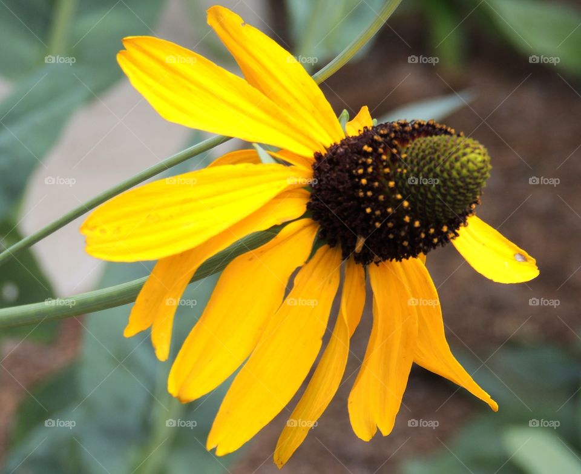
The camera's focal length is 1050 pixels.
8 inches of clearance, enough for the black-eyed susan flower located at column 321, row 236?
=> Yes.
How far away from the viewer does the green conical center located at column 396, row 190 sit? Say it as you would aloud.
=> Eight inches.
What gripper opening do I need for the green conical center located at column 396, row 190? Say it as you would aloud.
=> One inch.
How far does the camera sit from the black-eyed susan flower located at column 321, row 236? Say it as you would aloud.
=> Eight inches.
